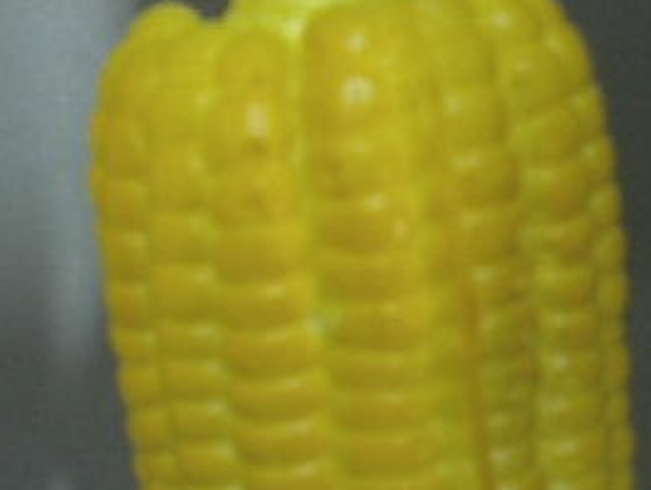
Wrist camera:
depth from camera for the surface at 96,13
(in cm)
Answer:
That's 14.8 cm.
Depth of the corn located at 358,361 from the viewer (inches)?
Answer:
Its depth is about 3.7 in.
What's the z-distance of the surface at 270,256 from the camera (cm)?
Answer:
9.3 cm, roughly.
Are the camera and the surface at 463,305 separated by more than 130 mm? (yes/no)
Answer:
No.
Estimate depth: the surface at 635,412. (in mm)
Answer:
The surface at 635,412 sits about 162 mm away.
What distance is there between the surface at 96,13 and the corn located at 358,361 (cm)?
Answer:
My estimate is 7.5 cm.
